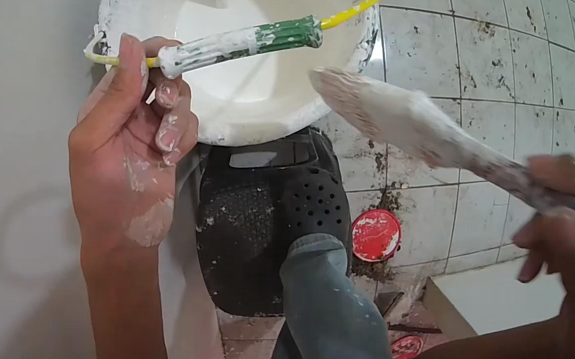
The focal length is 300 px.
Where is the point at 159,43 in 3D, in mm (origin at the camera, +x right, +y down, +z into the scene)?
(-63, -69, 132)

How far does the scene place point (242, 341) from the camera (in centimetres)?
112.5

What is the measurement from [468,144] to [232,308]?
54.1cm

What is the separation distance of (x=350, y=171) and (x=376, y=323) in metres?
0.707

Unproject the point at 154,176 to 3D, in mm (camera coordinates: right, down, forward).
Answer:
(-81, -1, 171)

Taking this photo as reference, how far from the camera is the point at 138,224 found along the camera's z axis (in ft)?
0.488

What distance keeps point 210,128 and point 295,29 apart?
6.71 inches

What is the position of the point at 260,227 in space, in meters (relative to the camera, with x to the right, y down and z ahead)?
(-0.045, 0.083, 0.513)

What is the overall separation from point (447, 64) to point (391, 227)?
0.613 metres

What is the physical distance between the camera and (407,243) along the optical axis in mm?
1056

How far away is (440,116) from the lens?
116mm

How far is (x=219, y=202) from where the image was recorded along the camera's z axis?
1.627 feet

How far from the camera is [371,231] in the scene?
1.008 meters

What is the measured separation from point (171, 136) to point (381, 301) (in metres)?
1.172

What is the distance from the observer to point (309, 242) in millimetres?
436

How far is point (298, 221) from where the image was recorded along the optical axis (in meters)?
0.458

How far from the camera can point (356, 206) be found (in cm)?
99.8

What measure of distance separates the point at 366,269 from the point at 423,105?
3.304ft
